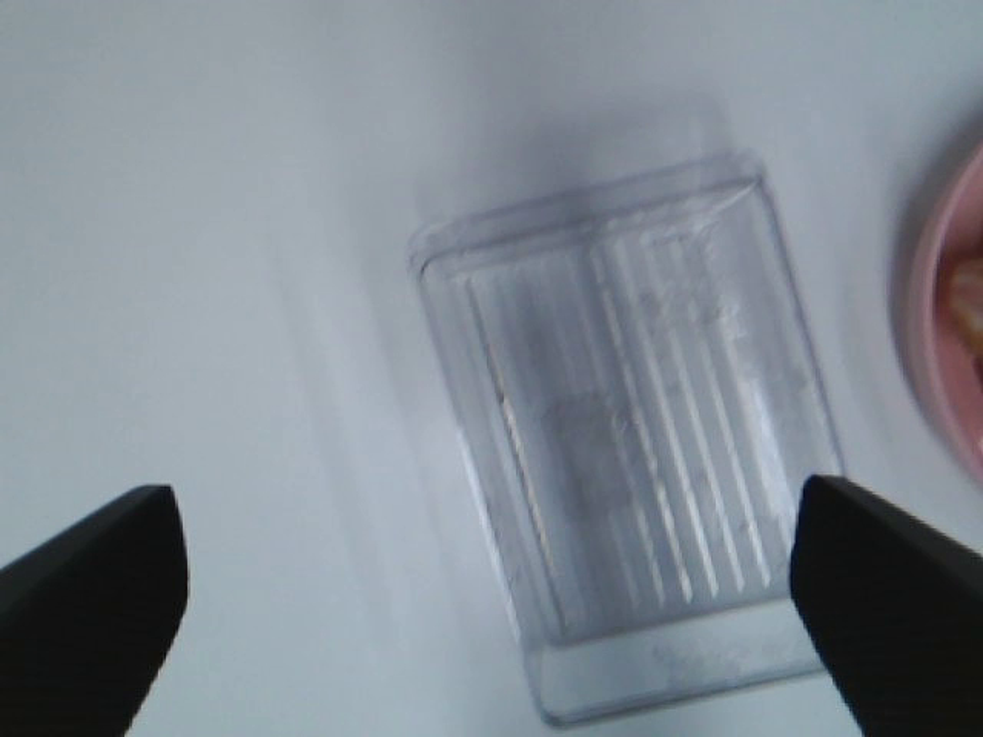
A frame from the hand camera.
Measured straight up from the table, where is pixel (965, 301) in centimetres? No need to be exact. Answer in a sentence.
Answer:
Relative to the table, the height of pixel (965, 301) is 3 cm.
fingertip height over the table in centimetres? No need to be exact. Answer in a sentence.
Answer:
The fingertips are 20 cm off the table.
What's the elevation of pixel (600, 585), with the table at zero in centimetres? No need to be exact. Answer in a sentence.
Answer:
Relative to the table, the height of pixel (600, 585) is 0 cm.
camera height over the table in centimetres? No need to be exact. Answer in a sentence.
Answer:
The camera is 32 cm above the table.
